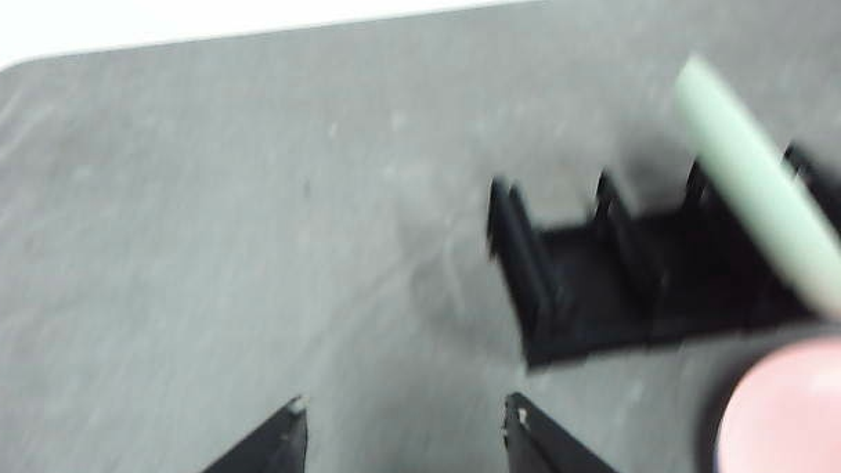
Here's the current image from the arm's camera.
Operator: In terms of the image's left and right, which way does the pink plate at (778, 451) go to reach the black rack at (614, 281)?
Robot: Left.
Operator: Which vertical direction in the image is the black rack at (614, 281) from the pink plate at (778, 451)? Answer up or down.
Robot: Up.
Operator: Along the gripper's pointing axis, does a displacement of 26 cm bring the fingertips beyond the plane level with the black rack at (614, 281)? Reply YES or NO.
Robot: NO.
